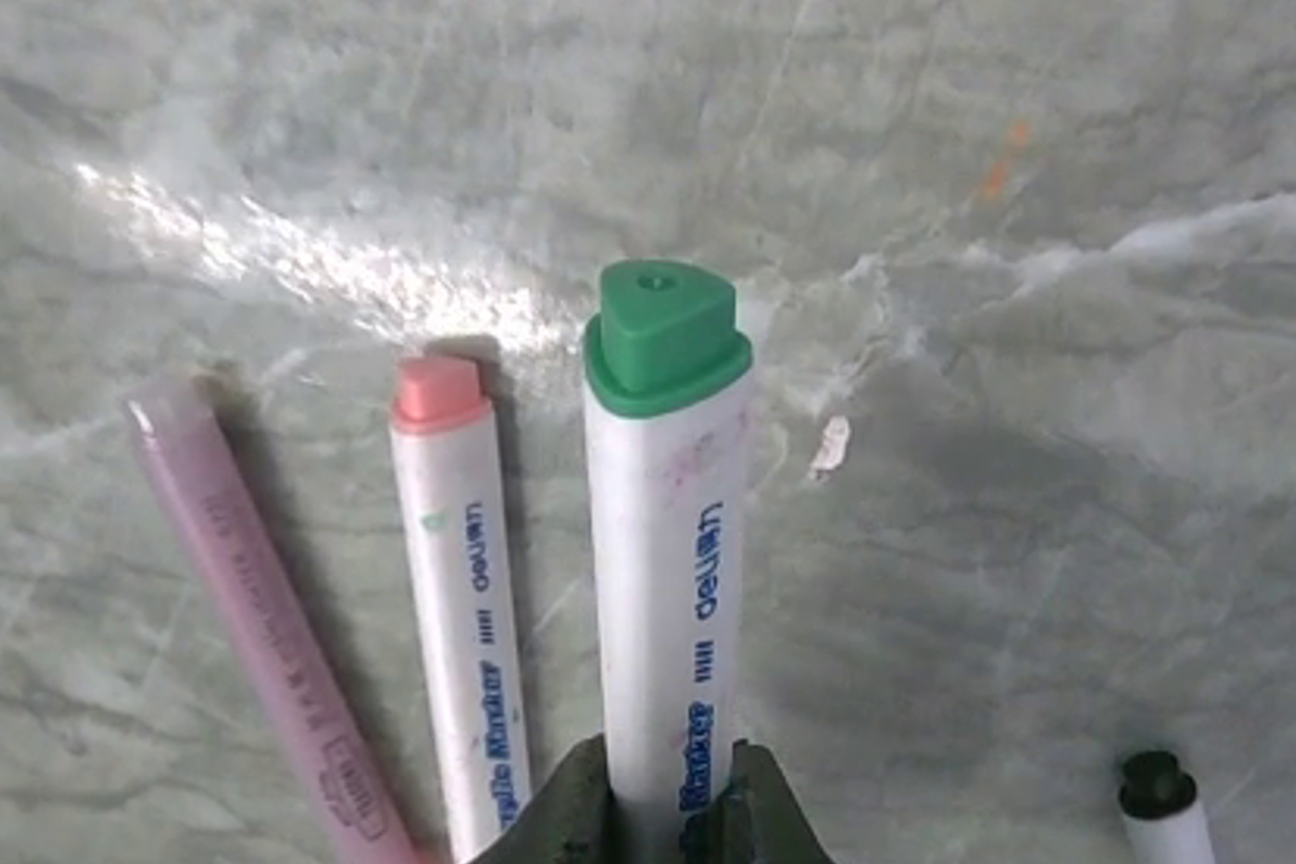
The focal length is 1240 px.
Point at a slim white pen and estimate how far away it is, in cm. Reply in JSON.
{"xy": [668, 352], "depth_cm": 8.9}
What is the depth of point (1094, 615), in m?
0.154
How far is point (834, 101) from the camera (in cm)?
13.3
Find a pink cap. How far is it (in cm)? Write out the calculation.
Location: (436, 392)
Edges: (399, 392), (480, 392)
Span in pixels = 480 - 399 = 81 px
Physical span ≈ 1.0 cm
Distance from the camera = focal length * physical span / span in pixels = 1240 * 1.0 / 81 = 15.3 cm
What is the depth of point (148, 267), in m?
0.157
